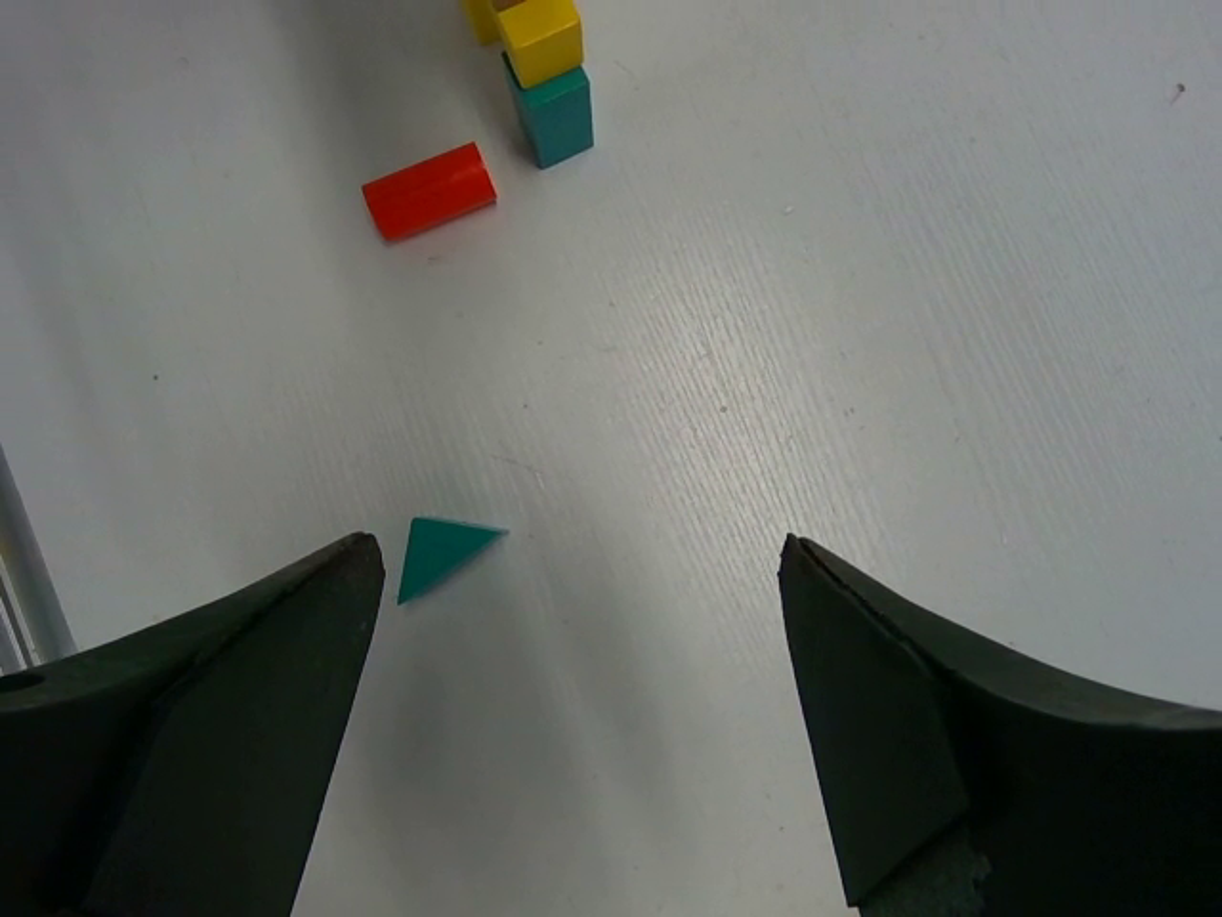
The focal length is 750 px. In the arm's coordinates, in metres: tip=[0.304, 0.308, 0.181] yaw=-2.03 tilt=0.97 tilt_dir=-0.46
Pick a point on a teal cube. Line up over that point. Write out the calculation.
Teal cube: pixel (554, 109)
Where the gripper would land: (593, 543)
Offset right in the picture ≈ -0.016 m
Offset up in the picture ≈ 0.163 m
Picture right, in the arm's axes = (cos(yaw), sin(yaw)) = (cos(-2.03), sin(-2.03)) = (-0.443, -0.896)
Picture up, in the arm's axes = (-sin(yaw), cos(yaw)) = (0.896, -0.443)
Move = offset right * picture right + offset up * picture up = -0.016 * (-0.443, -0.896) + 0.163 * (0.896, -0.443) = (0.153, -0.058) m
Target = tip + move = (0.304, 0.308) + (0.153, -0.058) = (0.457, 0.250) m
Length of the move = sqrt(0.153^2 + (-0.058)^2) = 0.164 m
Lined up before moving (within 0.02 m)? 0.164 >= 0.02, so no
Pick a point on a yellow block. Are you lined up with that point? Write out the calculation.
Yellow block: pixel (541, 29)
Where the gripper would land: (593, 543)
Offset right in the picture ≈ -0.019 m
Offset up in the picture ≈ 0.171 m
Picture right, in the arm's axes = (cos(yaw), sin(yaw)) = (cos(-2.03), sin(-2.03)) = (-0.443, -0.896)
Picture up, in the arm's axes = (-sin(yaw), cos(yaw)) = (0.896, -0.443)
Move = offset right * picture right + offset up * picture up = -0.019 * (-0.443, -0.896) + 0.171 * (0.896, -0.443) = (0.162, -0.059) m
Target = tip + move = (0.304, 0.308) + (0.162, -0.059) = (0.466, 0.249) m
Length of the move = sqrt(0.162^2 + (-0.059)^2) = 0.172 m
Lined up (within 0.02 m)? 0.172 >= 0.02, so no
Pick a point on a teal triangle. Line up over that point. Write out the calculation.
Teal triangle: pixel (443, 545)
Where the gripper would land: (593, 543)
Offset right in the picture ≈ -0.059 m
Offset up in the picture ≈ -0.001 m
Picture right, in the arm's axes = (cos(yaw), sin(yaw)) = (cos(-2.03), sin(-2.03)) = (-0.443, -0.896)
Picture up, in the arm's axes = (-sin(yaw), cos(yaw)) = (0.896, -0.443)
Move = offset right * picture right + offset up * picture up = -0.059 * (-0.443, -0.896) + (-0.001) * (0.896, -0.443) = (0.025, 0.053) m
Target = tip + move = (0.304, 0.308) + (0.025, 0.053) = (0.329, 0.361) m
Length of the move = sqrt(0.025^2 + 0.053^2) = 0.059 m
Lined up before moving (within 0.02 m)? 0.059 >= 0.02, so no
